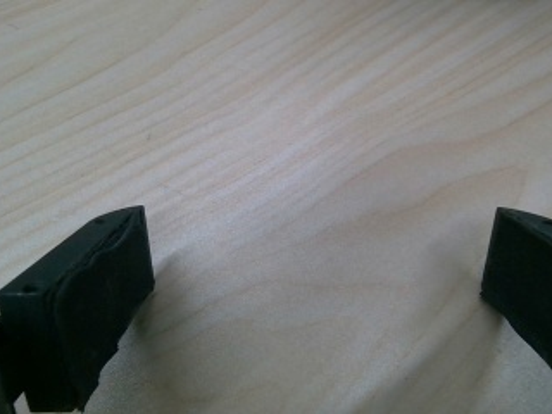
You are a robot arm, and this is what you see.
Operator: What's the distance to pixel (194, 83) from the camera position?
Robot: about 5.2 in
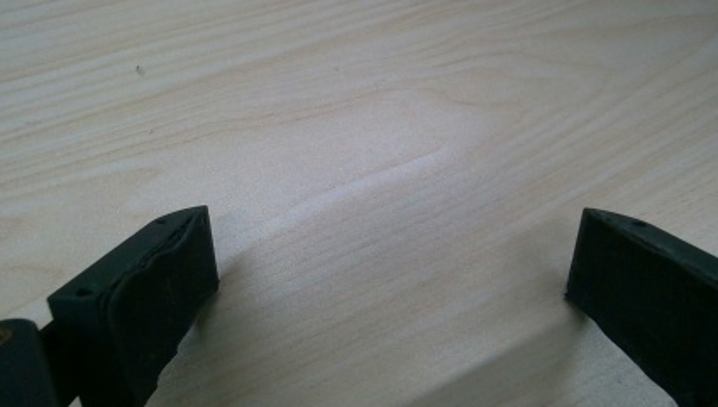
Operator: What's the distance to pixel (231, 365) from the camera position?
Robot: about 3.6 in
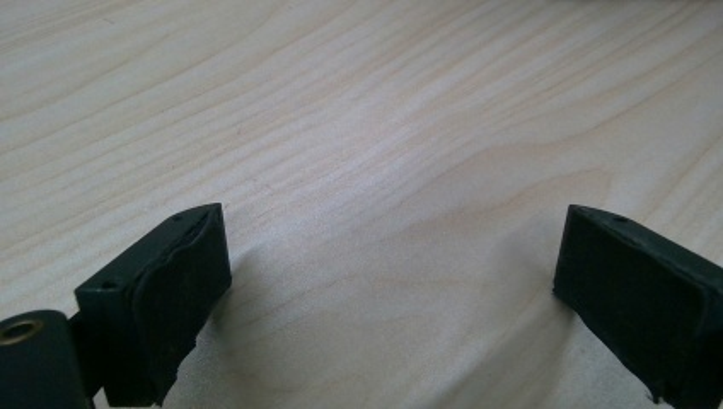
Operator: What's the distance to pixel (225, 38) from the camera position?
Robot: about 5.6 in
